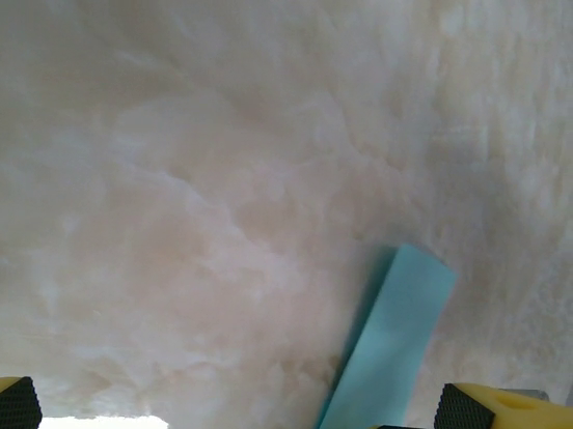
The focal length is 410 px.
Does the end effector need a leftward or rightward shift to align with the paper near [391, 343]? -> right
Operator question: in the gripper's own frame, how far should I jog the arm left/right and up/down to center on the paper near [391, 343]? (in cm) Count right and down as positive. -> (9.8, 9.3)
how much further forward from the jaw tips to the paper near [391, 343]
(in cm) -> 13.8
